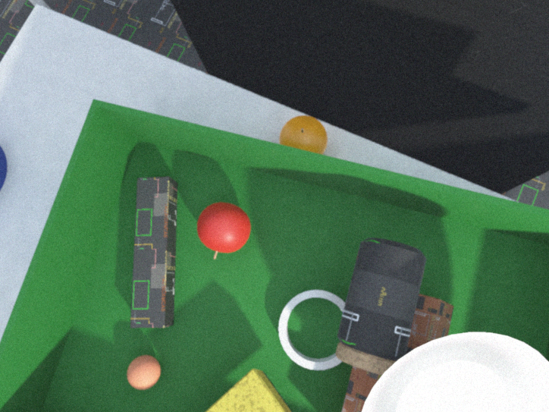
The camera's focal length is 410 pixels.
- depth of the ball @ [143, 372]: 0.50 m
- farther target (point [230, 307], the jar @ [380, 305]): point [230, 307]
- the box @ [154, 253] distance from the jar @ [380, 305]: 0.29 m
